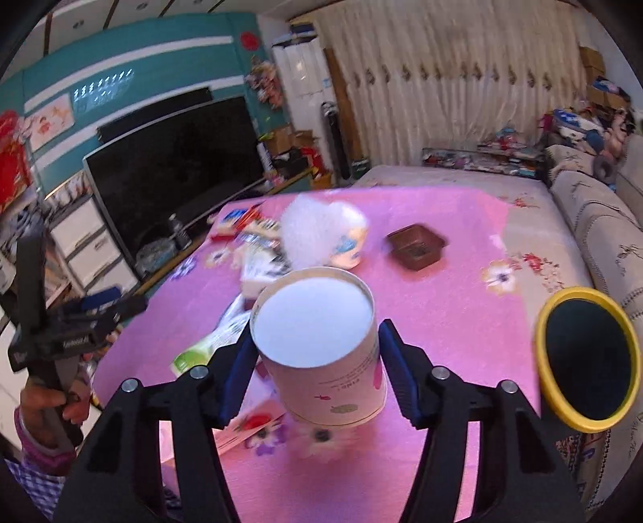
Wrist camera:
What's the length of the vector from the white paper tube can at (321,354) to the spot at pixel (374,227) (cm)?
34.3 centimeters
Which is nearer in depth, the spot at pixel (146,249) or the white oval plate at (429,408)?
This photo doesn't show any white oval plate.
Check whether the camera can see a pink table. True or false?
True
